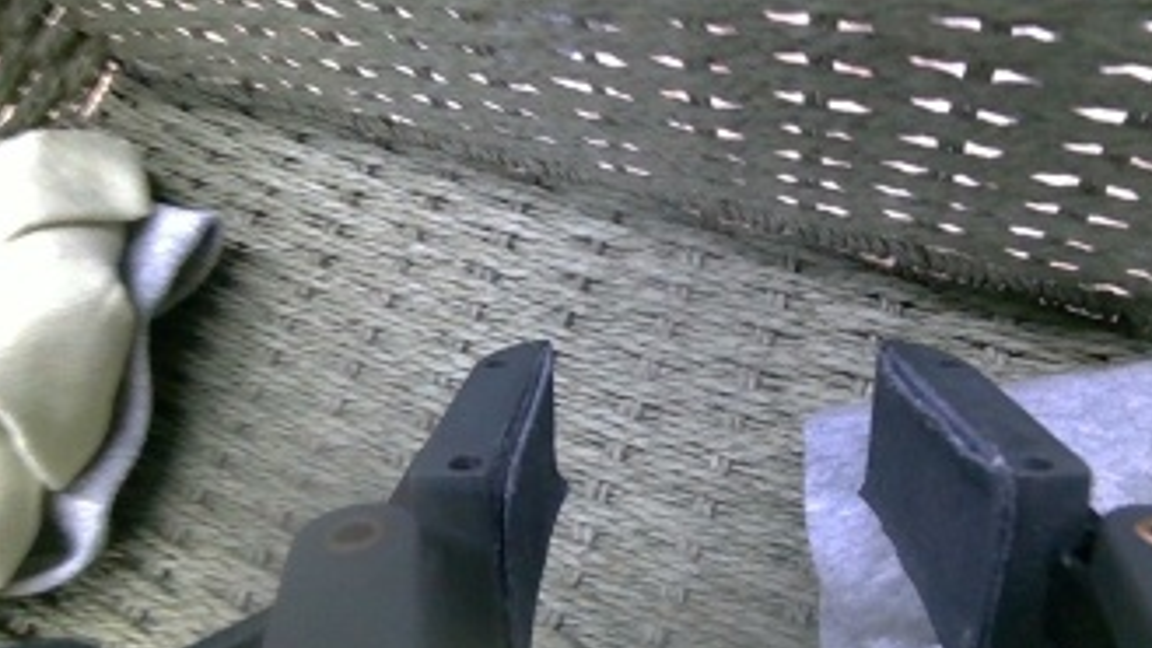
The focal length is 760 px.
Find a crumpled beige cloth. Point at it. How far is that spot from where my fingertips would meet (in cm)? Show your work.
Where the fingertips would meet: at (705, 409), depth: about 11.2 cm
Crumpled beige cloth: at (1, 338), depth: about 15.4 cm
Ahead = object depth - fingertip depth = 15.4 - 11.2 = 4.2 cm
Right of the fingertips: about -14.1 cm
Down from the fingertips: about -1.1 cm
Distance = sqrt(ahead^2 + right^2 + down^2) = sqrt(4.2^2 + (-14.1)^2 + (-1.1)^2) = 14.8 cm
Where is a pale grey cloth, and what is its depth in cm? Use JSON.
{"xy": [1132, 443], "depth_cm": 14.5}
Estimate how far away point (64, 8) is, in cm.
23.2
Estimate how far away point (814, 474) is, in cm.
16.9
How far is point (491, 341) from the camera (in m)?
0.20
